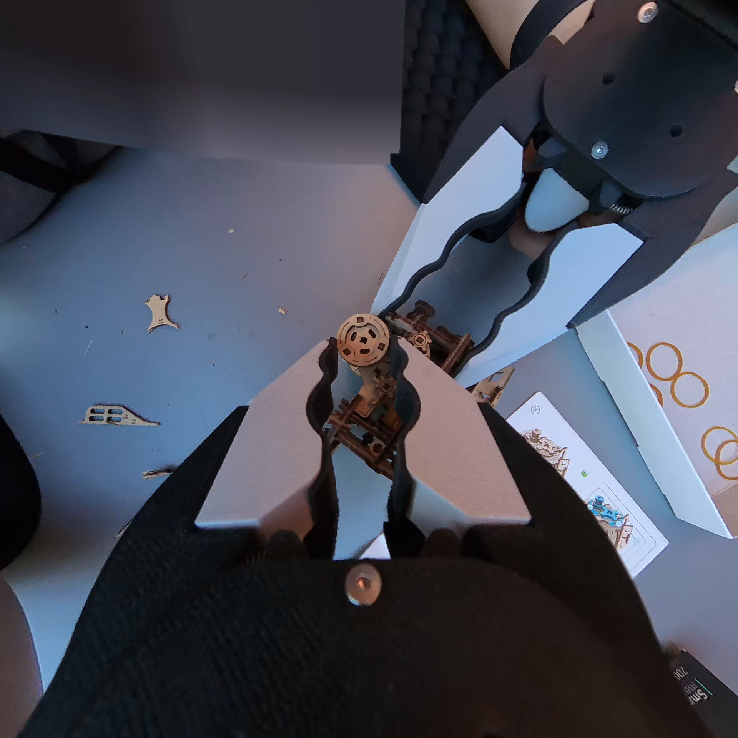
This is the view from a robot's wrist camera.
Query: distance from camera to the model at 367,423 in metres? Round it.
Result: About 0.16 m.
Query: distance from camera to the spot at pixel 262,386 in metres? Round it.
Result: About 0.22 m.
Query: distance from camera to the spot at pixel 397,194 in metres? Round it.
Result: About 0.23 m.
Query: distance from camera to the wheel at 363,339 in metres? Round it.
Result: About 0.15 m.
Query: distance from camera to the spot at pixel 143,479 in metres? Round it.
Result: About 0.21 m.
